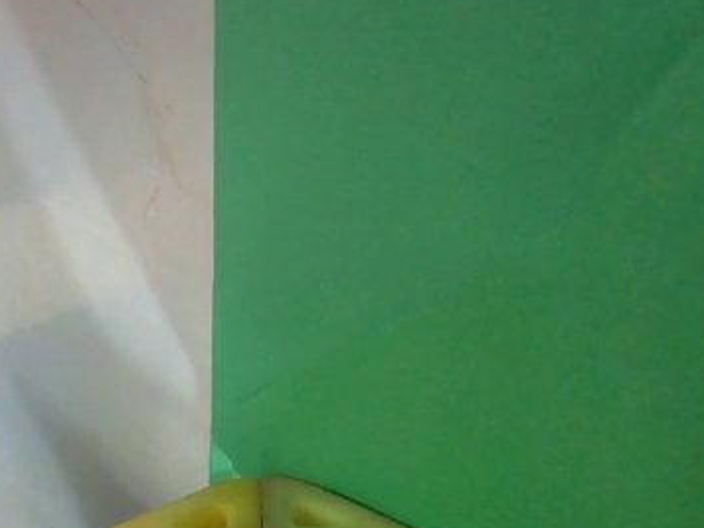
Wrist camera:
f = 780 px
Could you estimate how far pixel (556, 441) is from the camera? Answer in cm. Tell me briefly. It's roughly 6.5 cm from the lens.
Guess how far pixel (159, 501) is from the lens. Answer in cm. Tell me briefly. 12.6 cm or so.
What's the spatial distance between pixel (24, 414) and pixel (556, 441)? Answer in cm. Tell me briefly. Approximately 13.9 cm.
